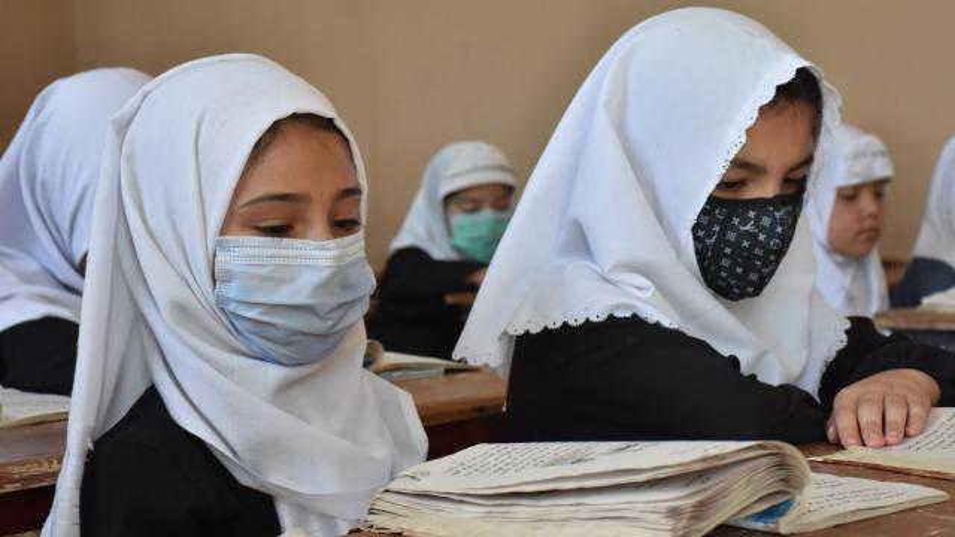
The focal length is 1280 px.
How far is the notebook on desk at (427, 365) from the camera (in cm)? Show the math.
Endpoints: (368, 341), (477, 370)
True span ≈ 24.6 cm
Span in pixels = √((477 − 368)² + (370 − 341)²) = 113 px
Depth = focal length × true span / span in pixels = 1280 × 24.6 / 113 = 278.7 cm
